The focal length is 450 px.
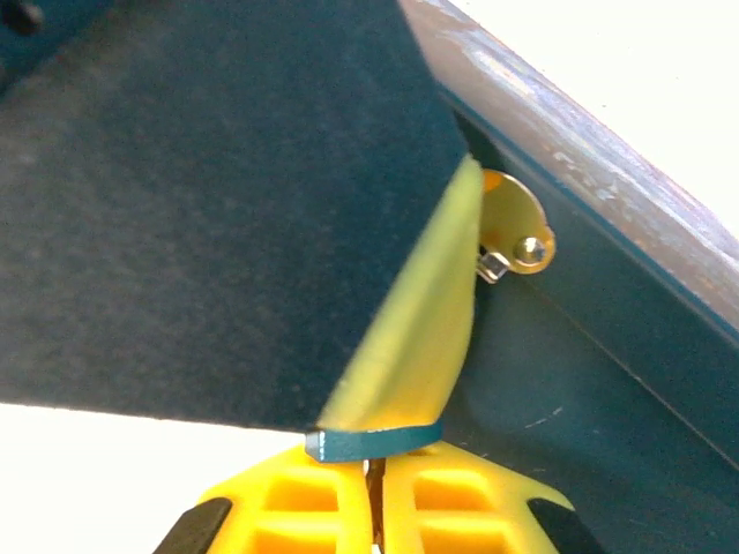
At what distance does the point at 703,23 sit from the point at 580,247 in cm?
30.1

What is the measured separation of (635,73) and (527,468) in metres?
0.251

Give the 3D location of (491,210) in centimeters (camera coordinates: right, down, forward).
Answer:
(2.0, -1.2, 7.6)

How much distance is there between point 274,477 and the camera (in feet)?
0.229

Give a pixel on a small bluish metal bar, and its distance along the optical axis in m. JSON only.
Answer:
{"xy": [375, 441], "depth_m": 0.066}

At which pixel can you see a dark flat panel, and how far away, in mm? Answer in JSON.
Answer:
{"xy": [209, 208], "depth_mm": 39}

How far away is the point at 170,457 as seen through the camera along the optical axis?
6.92 inches

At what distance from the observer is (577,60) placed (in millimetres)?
253

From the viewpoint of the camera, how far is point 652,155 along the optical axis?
240 mm

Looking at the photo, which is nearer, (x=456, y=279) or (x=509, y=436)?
(x=456, y=279)

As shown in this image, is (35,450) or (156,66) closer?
(156,66)

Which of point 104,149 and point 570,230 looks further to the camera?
point 570,230

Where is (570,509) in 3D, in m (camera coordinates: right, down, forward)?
(0.027, 0.031, 0.060)

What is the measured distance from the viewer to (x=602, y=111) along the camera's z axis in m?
0.245

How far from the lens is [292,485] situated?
71mm

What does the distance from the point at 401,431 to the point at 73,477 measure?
16.4 cm

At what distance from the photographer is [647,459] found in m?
0.091

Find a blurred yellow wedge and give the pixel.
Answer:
[422,313]

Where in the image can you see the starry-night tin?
(601,347)

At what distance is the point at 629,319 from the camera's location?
0.072m

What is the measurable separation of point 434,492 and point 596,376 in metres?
0.039
